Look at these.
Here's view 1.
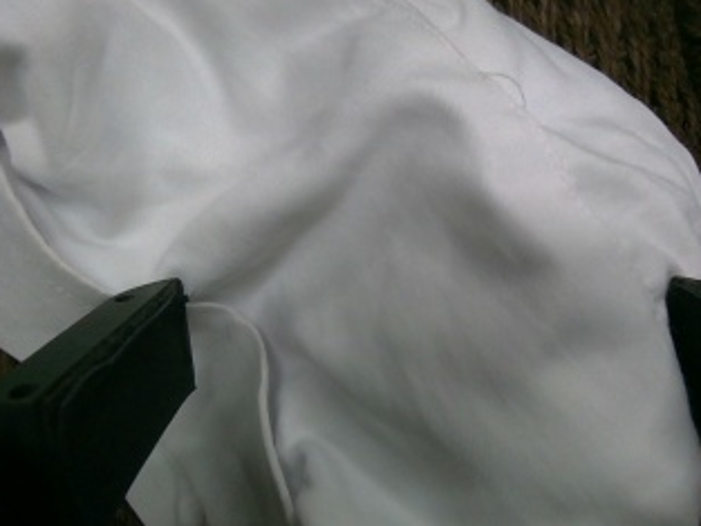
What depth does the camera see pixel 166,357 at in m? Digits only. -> 0.081
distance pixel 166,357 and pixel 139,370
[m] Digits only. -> 0.008
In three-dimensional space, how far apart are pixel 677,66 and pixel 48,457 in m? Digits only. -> 0.200
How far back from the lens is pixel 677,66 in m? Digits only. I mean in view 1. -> 0.159
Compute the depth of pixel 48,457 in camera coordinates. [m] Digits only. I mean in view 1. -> 0.058
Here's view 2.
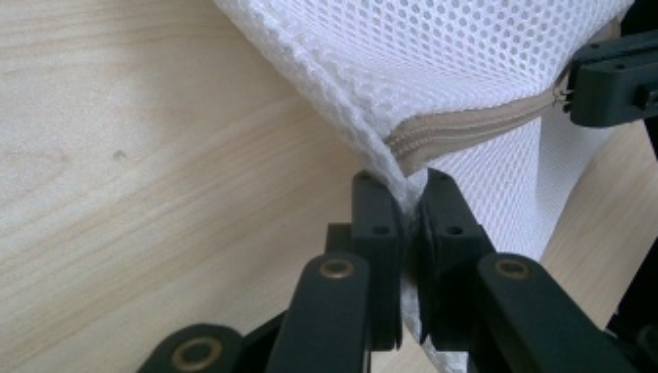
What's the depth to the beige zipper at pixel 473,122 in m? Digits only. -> 0.131
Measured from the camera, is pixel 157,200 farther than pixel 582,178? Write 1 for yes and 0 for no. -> 0
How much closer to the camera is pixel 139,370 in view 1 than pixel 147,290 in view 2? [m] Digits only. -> 0.069
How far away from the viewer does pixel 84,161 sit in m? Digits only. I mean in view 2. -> 0.137
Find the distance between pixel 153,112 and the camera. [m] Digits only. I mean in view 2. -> 0.147
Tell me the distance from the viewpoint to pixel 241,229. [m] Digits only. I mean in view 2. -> 0.160
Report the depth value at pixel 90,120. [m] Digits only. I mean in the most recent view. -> 0.138
